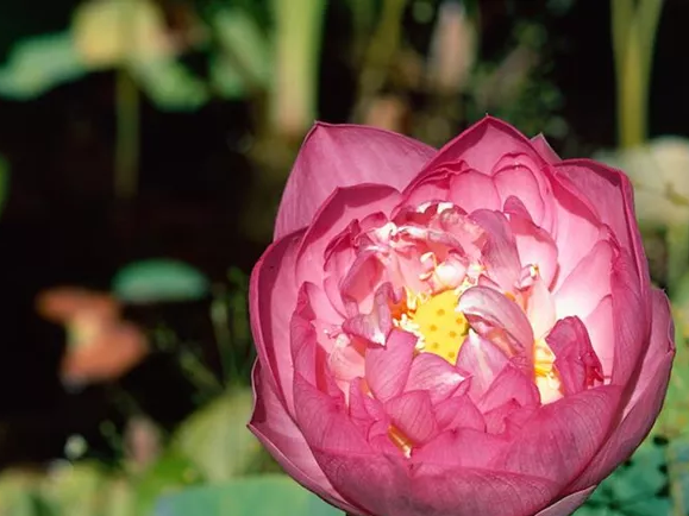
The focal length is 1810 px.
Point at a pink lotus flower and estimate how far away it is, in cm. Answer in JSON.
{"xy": [453, 332], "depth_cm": 67.2}
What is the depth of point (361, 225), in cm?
66.3
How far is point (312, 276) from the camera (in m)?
0.661
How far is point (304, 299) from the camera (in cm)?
64.7
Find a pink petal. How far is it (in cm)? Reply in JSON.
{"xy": [436, 492], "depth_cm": 59.9}
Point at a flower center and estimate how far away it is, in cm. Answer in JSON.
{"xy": [440, 325], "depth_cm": 67.6}
